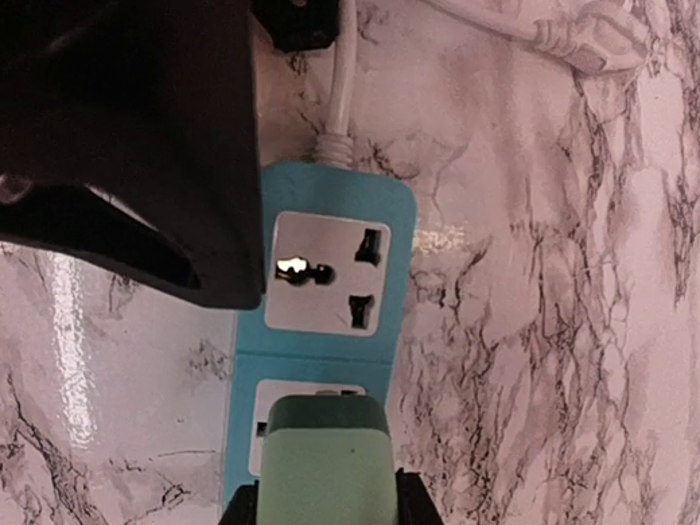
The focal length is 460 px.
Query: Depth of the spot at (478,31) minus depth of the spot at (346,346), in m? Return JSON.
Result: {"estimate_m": 0.032}
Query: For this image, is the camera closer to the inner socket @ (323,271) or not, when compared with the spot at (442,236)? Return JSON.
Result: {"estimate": true}
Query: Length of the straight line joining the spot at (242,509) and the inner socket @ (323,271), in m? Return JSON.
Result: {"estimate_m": 0.070}
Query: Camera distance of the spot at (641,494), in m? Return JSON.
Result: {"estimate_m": 0.227}
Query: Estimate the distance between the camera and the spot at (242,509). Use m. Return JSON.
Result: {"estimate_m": 0.080}
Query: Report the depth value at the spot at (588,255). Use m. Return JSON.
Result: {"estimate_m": 0.192}
